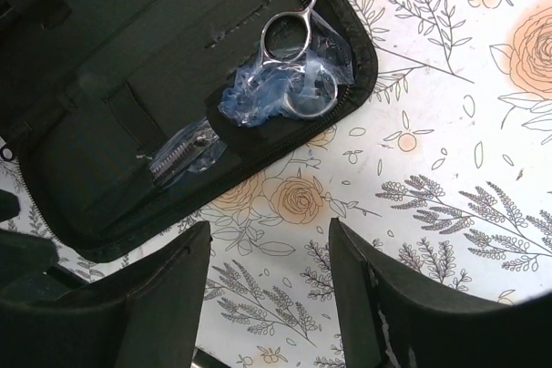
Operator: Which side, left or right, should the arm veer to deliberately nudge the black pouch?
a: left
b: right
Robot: a: left
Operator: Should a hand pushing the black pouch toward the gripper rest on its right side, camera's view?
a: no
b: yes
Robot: a: no
